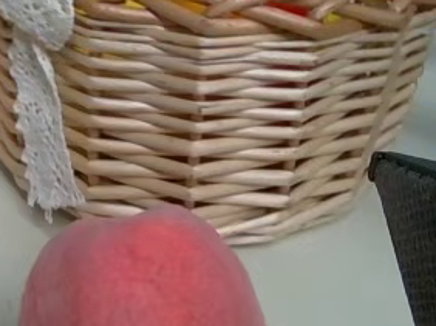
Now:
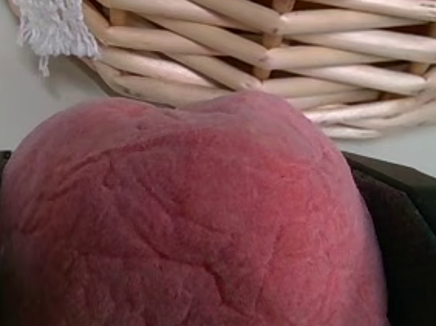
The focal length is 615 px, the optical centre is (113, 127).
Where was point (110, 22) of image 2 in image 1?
[89, 184]
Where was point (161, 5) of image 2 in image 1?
[120, 169]
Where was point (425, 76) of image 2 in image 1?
[289, 194]
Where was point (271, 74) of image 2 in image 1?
[195, 204]
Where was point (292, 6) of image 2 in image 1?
[199, 161]
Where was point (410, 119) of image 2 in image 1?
[289, 225]
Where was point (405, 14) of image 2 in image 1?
[265, 158]
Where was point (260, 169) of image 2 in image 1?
[185, 234]
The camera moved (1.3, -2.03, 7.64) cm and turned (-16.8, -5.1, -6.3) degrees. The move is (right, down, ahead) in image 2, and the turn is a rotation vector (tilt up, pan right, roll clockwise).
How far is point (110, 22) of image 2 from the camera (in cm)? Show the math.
In image 1: (89, 184)
Lens distortion: small
With the camera's turn undone = (89, 184) rotated by (16.8, 5.1, 6.3) degrees = (148, 2)
Parallax in x = 148 − 110 = 38 px
Pixels from centre = 148 − 113 = 35 px
Depth = (focal length × move right − pixels from centre × move ahead) ÷ parallax = (615 × 1.3 − 35 × 7.64) ÷ 38 = (799.5 − 267.4) ÷ 38 = 532.1 ÷ 38 = 14.0 cm
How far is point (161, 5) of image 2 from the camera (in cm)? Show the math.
In image 1: (120, 169)
Lens distortion: small
With the camera's turn undone = (120, 169) rotated by (16.8, 5.1, 6.3) degrees = (181, -10)
Parallax in x = 181 − 161 = 20 px
Pixels from centre = 181 − 113 = 68 px
Depth = (focal length × move right − pixels from centre × move ahead) ÷ parallax = (615 × 1.3 − 68 × 7.64) ÷ 20 = (799.5 − 519.52) ÷ 20 = 279.98 ÷ 20 = 14.0 cm
